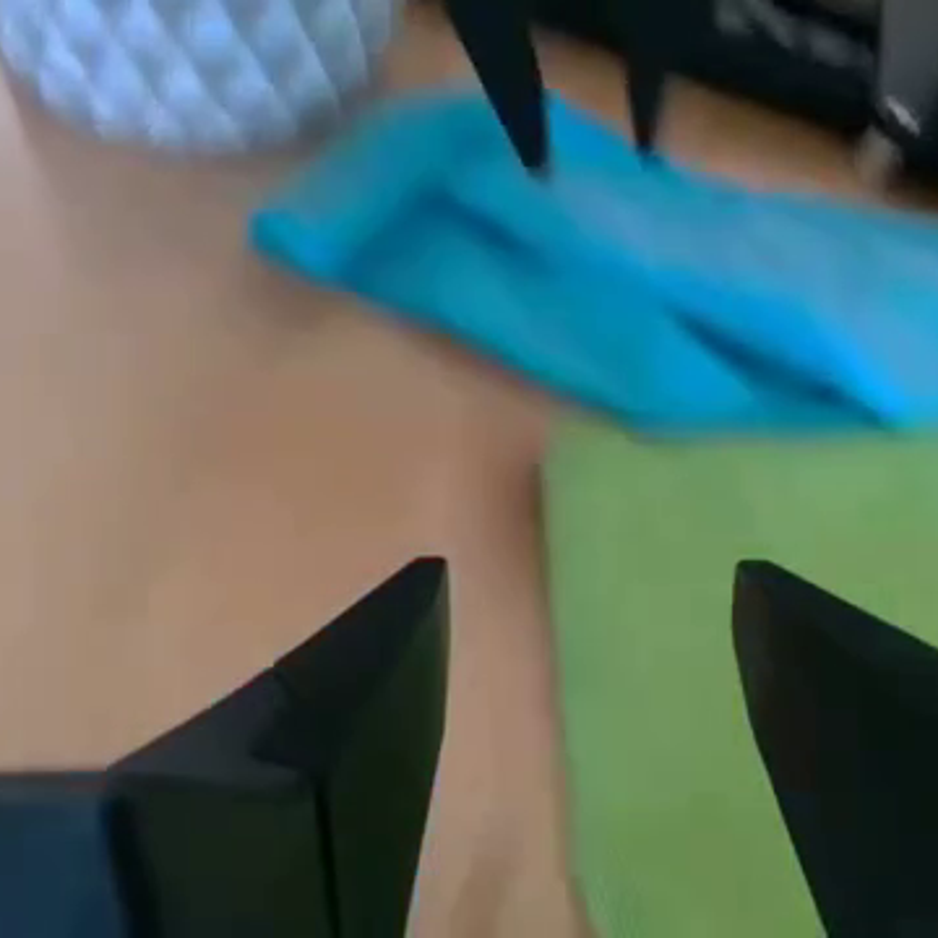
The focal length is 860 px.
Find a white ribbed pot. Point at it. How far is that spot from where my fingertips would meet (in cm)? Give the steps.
Where the fingertips would meet: pixel (608, 616), depth ≈ 10.9 cm
White ribbed pot: pixel (186, 61), depth ≈ 22.9 cm
Forward = object depth - fingertip depth = 22.9 - 10.9 = 12.0 cm
Right of the fingertips ≈ -10.3 cm
Down from the fingertips ≈ -13.0 cm
Total distance = sqrt(forward^2 + right^2 + down^2) = sqrt(12.0^2 + (-10.3)^2 + (-13.0)^2) = 20.5 cm
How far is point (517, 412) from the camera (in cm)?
22.2
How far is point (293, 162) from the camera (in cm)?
25.2
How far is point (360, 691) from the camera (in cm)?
6.9
